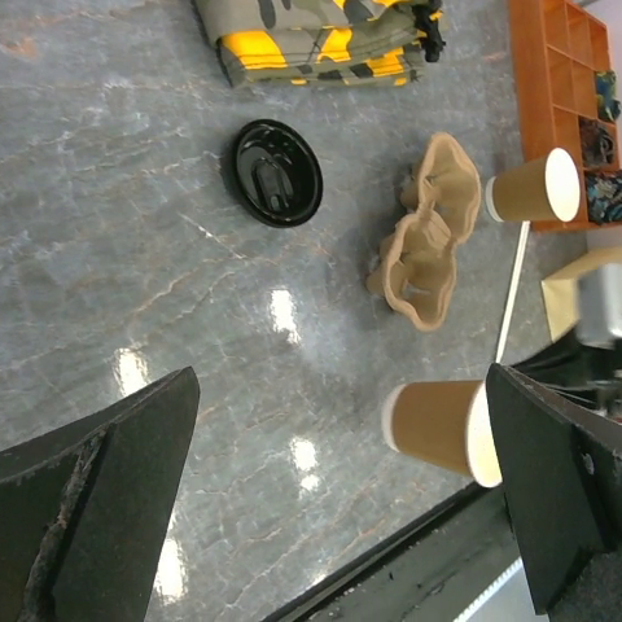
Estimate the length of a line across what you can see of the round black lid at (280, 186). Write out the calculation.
True size ≈ 8.9 cm
Edge pixels: (259, 121), (294, 226)
Size in pixels = √((294 - 259)² + (226 - 121)²) = 111 px
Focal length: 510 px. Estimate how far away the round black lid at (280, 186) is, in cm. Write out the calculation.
Distance = focal length × true size / size in pixels = 510 × 8.9 / 111 = 40.9 cm
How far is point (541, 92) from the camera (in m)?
0.715
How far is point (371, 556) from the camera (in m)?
0.504
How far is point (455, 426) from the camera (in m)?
0.386
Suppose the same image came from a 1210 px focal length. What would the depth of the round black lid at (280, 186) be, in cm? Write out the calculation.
Distance = focal length × true size / size in pixels = 1210 × 8.9 / 111 = 97.0 cm
